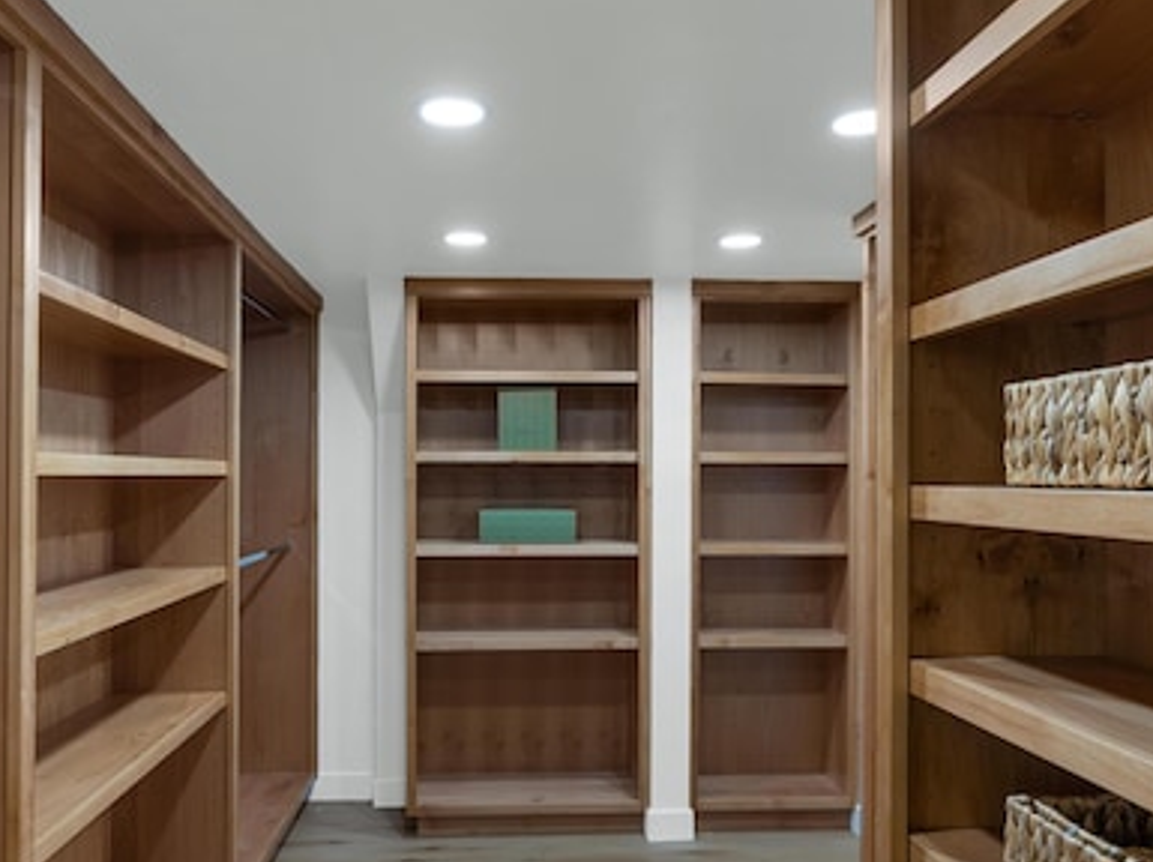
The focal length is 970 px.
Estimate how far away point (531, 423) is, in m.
3.838
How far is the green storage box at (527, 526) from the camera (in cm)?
383.6
